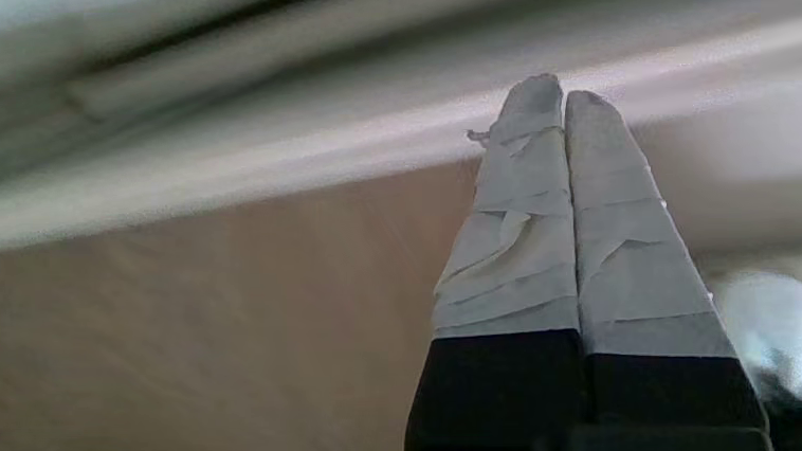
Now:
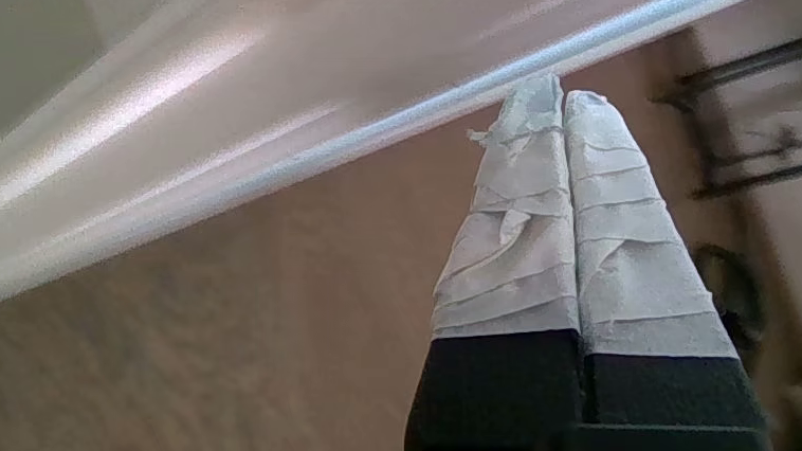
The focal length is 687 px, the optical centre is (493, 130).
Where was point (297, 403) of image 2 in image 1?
[236, 297]
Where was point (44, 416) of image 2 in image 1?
[31, 315]
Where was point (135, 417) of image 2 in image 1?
[106, 313]
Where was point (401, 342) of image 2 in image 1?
[316, 244]
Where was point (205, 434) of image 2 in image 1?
[164, 325]
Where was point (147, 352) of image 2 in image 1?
[109, 258]
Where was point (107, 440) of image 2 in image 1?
[85, 333]
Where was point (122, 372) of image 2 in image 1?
[90, 276]
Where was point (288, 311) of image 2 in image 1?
[222, 220]
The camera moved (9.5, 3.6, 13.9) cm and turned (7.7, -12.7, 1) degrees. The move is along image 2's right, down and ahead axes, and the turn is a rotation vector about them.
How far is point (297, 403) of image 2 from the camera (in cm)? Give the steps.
Match in image 1: (236, 297)
Lens distortion: small
With the camera's turn undone = (236, 297) rotated by (-7.7, 12.7, -1) degrees = (396, 390)
Disparity in x = 396 − 297 = 99 px
Pixels from centre = 396 − 493 = -97 px
Depth = (focal length × move right − pixels from centre × move ahead) ÷ disparity = (687 × 9.5 − (-97) × 13.9) ÷ 99 = (6526.5 − (-1348.3)) ÷ 99 = 7874.8 ÷ 99 = 79.5 cm
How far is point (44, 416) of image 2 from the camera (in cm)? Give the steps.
Match in image 1: (31, 315)
Lens distortion: too large to triangulate
Depth ≈ 60.4 cm
